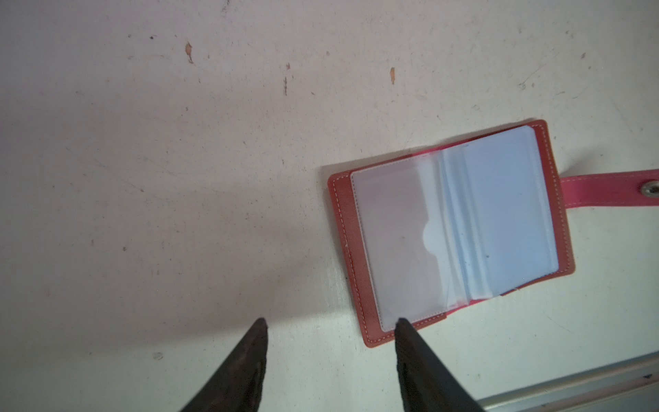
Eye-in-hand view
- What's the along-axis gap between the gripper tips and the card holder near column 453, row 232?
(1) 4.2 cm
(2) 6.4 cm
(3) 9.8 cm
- (2)
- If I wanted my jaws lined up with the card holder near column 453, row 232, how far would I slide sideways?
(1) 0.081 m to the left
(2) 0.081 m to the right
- (2)
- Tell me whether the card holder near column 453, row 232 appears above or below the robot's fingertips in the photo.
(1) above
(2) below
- (1)
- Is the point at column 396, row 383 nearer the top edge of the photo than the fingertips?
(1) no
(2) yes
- (1)
